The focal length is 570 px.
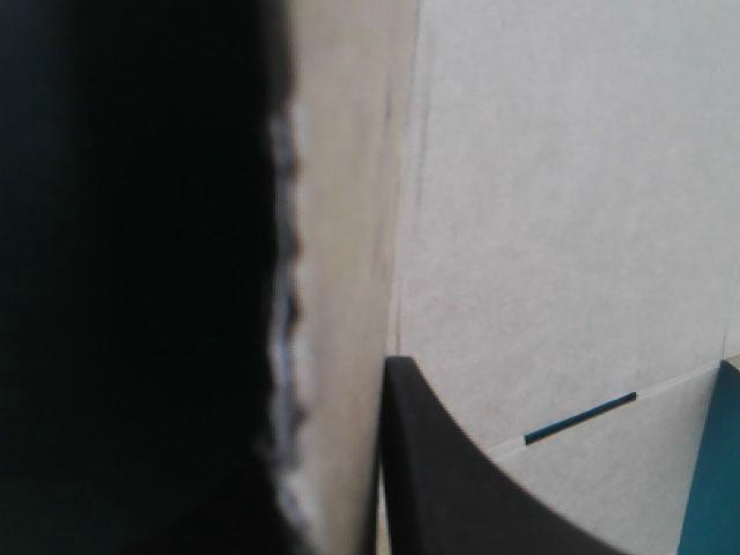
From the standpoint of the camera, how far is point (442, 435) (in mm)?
86

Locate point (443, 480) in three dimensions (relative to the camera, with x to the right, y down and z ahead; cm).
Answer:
(1.0, 3.0, 7.4)

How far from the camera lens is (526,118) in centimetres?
15.9

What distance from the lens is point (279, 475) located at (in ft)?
0.24

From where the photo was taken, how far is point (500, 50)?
147 mm

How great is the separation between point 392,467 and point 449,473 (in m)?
0.02

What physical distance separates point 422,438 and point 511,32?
0.356 ft

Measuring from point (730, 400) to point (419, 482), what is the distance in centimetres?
25.5

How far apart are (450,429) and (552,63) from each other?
0.368 ft

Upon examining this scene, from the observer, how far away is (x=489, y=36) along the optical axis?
14.4cm

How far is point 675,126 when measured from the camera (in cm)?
19.6

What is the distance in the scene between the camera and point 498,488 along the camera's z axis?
7.2 centimetres

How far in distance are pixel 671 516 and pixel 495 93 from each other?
0.25 meters

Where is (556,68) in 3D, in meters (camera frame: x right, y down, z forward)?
(0.053, -0.050, 0.159)

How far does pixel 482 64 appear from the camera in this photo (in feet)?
0.48

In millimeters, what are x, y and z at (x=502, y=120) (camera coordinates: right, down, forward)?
(37, -35, 155)

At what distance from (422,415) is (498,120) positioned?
92mm

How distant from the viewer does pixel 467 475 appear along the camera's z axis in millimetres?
75
